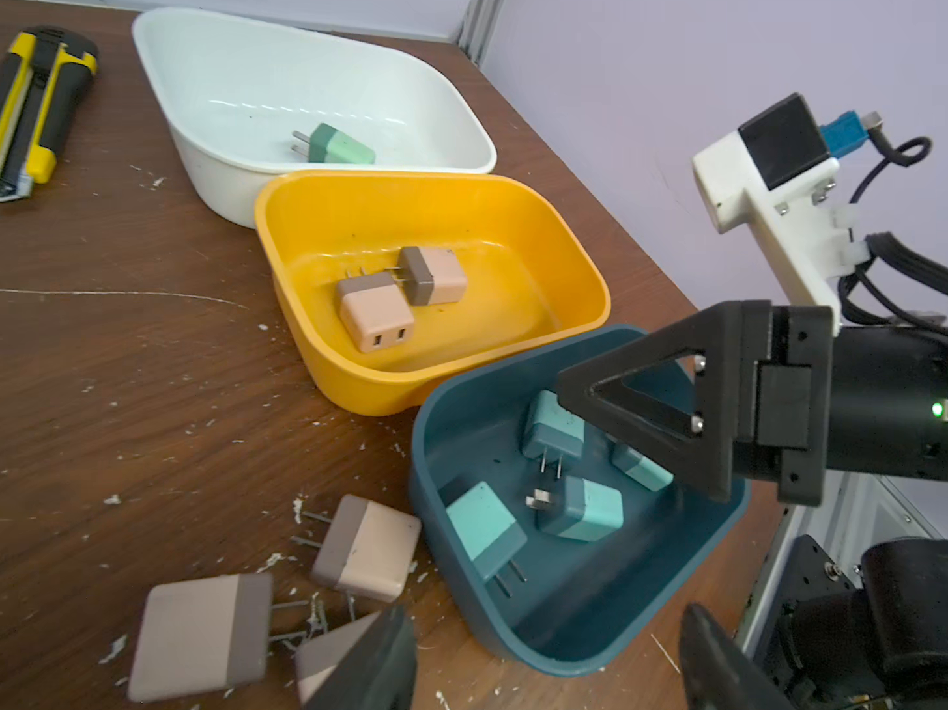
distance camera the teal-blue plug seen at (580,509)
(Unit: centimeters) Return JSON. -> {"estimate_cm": 27.6}
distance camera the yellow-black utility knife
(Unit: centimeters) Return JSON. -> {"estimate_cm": 29.9}
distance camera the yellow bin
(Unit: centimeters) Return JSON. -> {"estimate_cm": 33.1}
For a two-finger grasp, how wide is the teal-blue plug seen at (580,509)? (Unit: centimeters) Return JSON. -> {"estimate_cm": 4.0}
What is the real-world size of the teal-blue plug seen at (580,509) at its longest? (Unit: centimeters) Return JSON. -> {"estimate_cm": 6.4}
